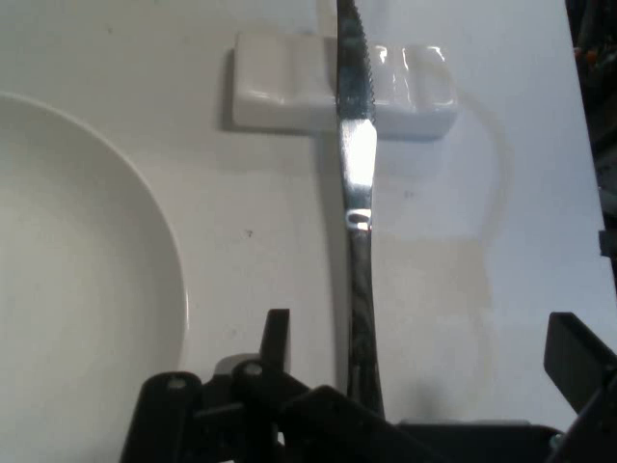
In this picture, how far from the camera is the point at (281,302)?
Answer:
Approximately 249 mm.
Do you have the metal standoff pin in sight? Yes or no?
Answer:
No.
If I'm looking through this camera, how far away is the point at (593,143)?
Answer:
Approximately 617 mm.
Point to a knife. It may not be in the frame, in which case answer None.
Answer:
(356,193)
